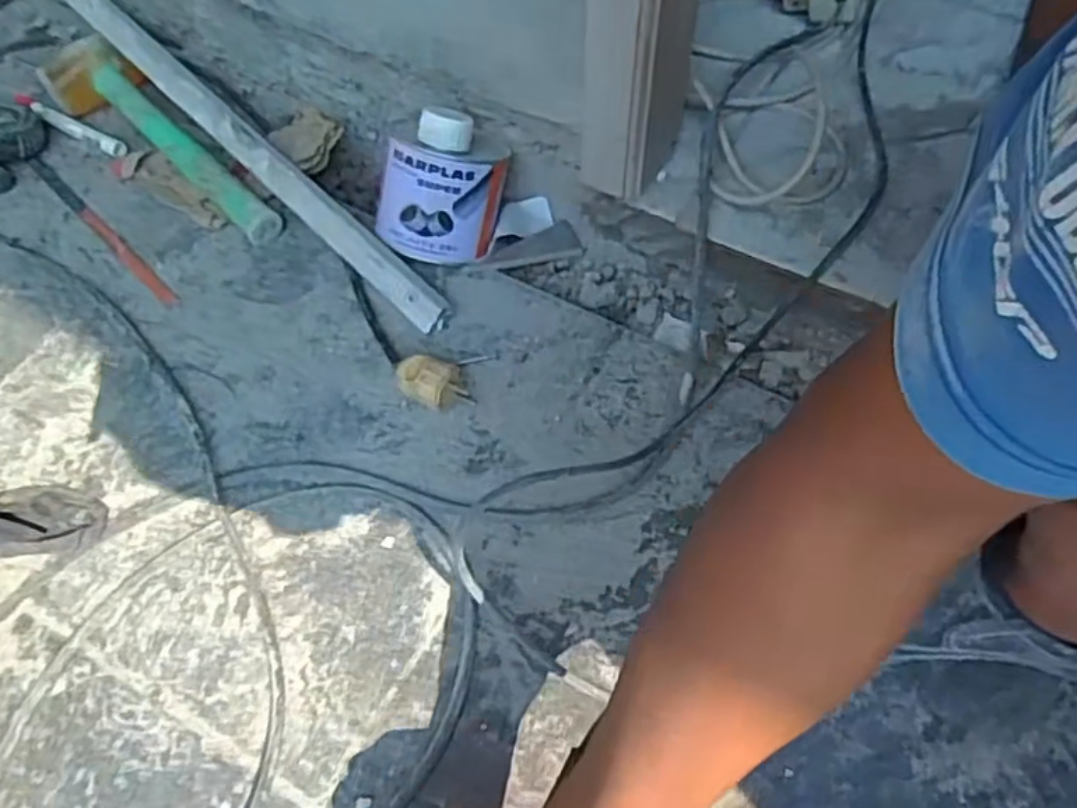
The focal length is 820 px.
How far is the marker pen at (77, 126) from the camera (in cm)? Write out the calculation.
Opposite edges: (14, 98), (127, 154)
Actual size across the line of sight ≈ 12.2 cm
Size in the image = √((127 − 14)² + (154 − 98)²) = 126 px
Depth = focal length × actual size / size in the image = 820 × 12.2 / 126 = 79.4 cm
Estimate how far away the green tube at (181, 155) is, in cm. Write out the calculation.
Opposite edges: (99, 64), (273, 237)
Actual size across the line of sight ≈ 22.5 cm
Size in the image = √((273 − 99)² + (237 − 64)²) = 245 px
Depth = focal length × actual size / size in the image = 820 × 22.5 / 245 = 75.3 cm
